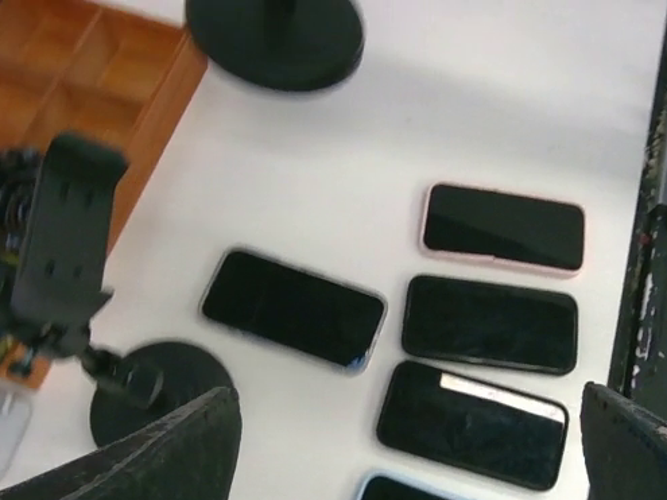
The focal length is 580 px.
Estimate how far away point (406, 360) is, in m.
0.490
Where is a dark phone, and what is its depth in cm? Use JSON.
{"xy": [492, 324], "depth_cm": 50.3}
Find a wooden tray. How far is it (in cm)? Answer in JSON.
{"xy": [76, 66], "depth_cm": 52.0}
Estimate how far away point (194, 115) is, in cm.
55.8
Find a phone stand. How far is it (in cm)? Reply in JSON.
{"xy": [286, 43], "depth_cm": 57.8}
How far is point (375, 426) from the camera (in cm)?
47.7
